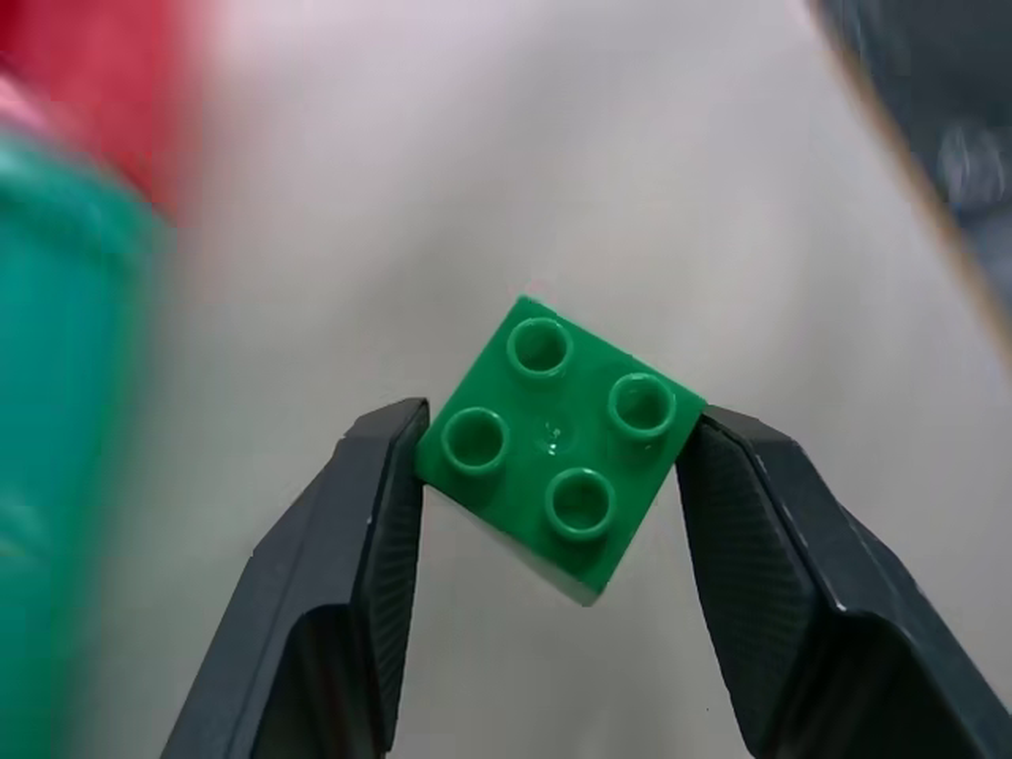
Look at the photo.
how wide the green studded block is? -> ~3.2 cm
